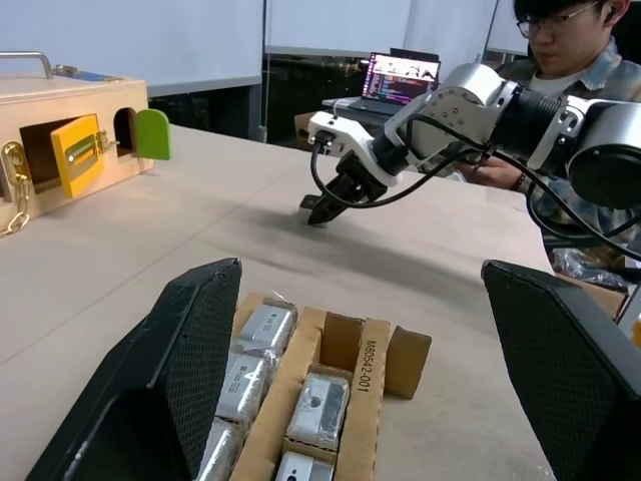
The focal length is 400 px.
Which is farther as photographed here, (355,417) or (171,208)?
(171,208)

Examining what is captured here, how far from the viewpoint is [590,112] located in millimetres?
322

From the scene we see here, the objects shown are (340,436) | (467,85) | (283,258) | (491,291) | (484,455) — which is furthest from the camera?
(283,258)

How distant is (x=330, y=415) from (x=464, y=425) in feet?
0.340

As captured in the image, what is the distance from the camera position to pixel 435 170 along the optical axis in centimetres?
40.1

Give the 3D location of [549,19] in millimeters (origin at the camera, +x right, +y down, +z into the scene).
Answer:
(477, -469, 823)

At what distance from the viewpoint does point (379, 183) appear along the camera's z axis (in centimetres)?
42.1

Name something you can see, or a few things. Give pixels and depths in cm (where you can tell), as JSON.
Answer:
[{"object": "person", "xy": [561, 60], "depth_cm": 86.2}, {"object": "tray", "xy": [373, 350], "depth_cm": 24.0}, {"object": "laptop", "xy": [403, 79]}]

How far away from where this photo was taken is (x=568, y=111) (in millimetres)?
318

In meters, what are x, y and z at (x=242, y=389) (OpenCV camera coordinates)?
(-0.039, 0.073, 0.196)

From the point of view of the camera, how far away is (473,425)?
0.243 m

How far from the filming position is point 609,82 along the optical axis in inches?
33.55

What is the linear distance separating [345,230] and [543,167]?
0.217 metres

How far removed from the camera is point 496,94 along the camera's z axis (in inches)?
13.16

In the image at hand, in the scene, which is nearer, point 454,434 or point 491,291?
point 491,291

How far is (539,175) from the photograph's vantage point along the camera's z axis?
35.7cm

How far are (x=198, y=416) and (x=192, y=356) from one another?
1.2 cm

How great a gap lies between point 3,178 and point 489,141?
0.471 m
